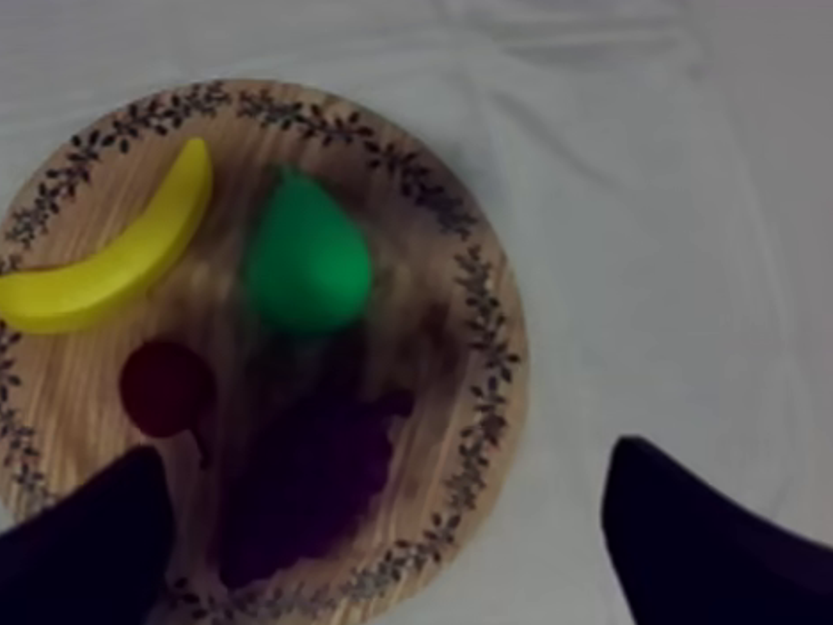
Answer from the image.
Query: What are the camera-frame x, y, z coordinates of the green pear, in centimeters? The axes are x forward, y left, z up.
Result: (31.5, 5.1, 2.4)
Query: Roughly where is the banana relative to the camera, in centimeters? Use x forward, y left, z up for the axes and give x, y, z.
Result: (30.6, 15.4, 2.1)
